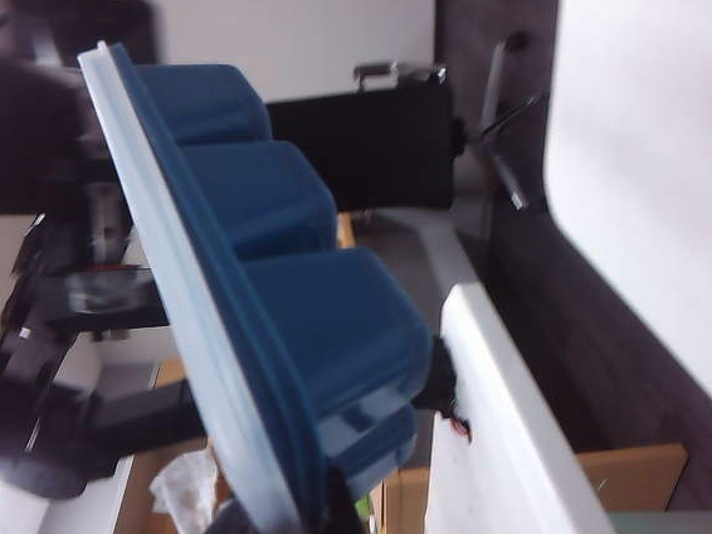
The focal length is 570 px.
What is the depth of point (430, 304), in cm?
214.6
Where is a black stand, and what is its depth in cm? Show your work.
Pixel: (370, 144)
Edges: (359, 89), (385, 207)
Size in pixels = sqrt((385 - 359)^2 + (207 - 89)^2) = 121 px
True size: about 37.8 cm
Depth = focal length * true size / size in pixels = 570 * 37.8 / 121 = 178.1 cm
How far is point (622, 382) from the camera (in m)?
1.511
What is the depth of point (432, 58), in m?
2.787
